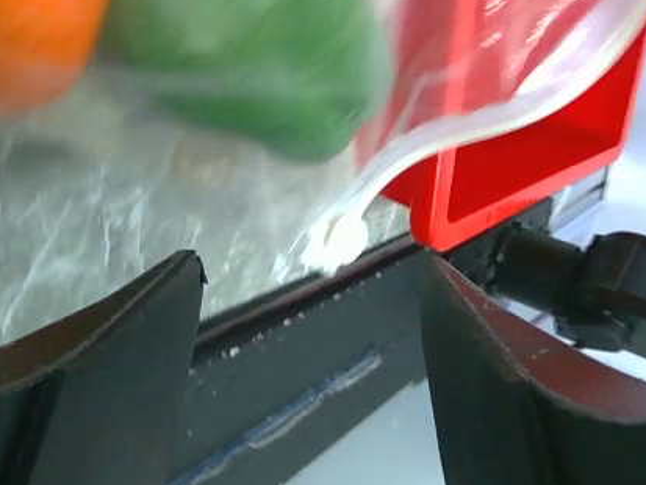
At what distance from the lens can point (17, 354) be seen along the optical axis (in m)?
0.086

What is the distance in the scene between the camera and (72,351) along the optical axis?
87 millimetres

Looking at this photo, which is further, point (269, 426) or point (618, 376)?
point (269, 426)

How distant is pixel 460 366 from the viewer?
10.6 cm

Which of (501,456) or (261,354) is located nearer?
(501,456)

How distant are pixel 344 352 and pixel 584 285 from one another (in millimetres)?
190

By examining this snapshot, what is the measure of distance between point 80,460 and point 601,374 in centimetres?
7.0

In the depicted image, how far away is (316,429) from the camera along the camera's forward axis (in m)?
0.398

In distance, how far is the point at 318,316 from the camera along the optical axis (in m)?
0.363

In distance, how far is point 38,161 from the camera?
0.686 ft

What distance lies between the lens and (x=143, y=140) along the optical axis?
0.777ft

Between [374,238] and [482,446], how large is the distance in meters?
0.298

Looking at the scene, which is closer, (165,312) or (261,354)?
(165,312)

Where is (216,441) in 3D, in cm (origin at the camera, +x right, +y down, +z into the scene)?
(-5.6, 10.4, 33.1)

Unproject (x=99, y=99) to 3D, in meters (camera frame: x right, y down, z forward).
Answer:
(-0.080, -0.052, 0.218)

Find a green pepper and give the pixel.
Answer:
(251, 21)

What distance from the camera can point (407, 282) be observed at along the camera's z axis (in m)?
0.430

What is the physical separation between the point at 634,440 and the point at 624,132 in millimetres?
484
